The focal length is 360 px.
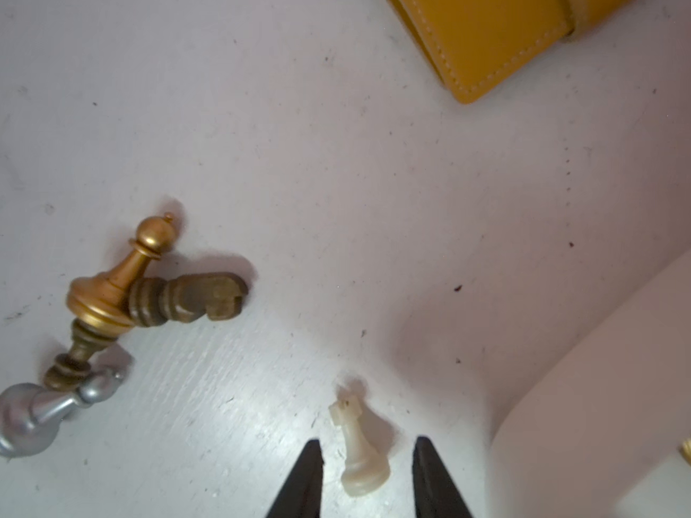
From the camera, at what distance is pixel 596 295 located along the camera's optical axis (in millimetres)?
121

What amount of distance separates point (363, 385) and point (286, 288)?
0.045m

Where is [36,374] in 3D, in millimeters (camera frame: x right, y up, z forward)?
(-127, -45, 158)

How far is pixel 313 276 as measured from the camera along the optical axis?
0.137 meters

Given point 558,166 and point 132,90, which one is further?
point 132,90

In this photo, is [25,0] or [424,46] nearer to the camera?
[424,46]

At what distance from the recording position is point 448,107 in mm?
126

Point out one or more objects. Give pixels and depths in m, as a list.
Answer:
- silver pawn (38,415): 0.141 m
- gold pawn (121,278): 0.133 m
- yellow stitched case (486,13): 0.112 m
- dark brass knight (187,297): 0.132 m

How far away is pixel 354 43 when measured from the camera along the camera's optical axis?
130mm

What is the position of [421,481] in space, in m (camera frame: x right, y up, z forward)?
(0.018, -0.047, 0.080)

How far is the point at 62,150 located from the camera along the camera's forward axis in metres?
0.150

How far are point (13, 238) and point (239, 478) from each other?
129 millimetres

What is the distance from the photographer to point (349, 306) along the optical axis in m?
0.135

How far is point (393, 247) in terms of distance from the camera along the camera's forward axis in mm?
132

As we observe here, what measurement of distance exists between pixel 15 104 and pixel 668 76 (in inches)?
9.73

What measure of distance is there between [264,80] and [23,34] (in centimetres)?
10.2

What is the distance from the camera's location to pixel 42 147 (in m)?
0.151
